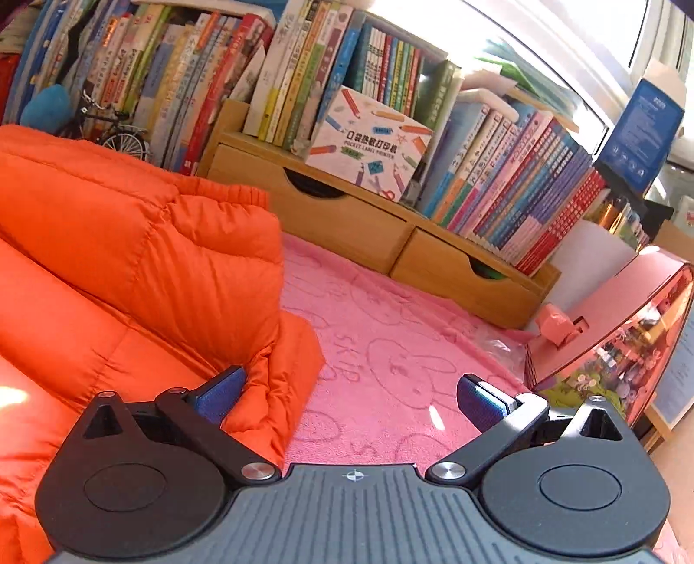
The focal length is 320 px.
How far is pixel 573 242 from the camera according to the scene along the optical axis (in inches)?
16.53

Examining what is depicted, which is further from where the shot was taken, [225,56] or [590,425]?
[225,56]

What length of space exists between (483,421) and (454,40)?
56.3 centimetres

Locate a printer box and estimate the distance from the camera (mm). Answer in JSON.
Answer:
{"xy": [369, 143], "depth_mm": 324}

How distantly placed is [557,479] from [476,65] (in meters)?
0.442

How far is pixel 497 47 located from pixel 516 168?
0.210m

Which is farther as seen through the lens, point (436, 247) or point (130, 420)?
point (436, 247)

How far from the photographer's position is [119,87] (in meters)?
0.264

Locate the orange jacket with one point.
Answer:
(174,260)

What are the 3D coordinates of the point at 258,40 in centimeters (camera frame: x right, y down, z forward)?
(-10.9, -29.3, 27.1)

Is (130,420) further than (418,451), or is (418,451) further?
(418,451)

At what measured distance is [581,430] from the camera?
65 mm

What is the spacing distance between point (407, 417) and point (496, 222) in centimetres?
33.2

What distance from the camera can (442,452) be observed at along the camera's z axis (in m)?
0.197

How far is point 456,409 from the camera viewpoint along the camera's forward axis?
245 mm

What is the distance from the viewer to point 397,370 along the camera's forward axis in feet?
0.840

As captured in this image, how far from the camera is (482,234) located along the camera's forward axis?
17.17 inches

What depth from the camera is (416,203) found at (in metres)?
0.406

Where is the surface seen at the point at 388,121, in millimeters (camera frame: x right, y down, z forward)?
(37, -191, 314)
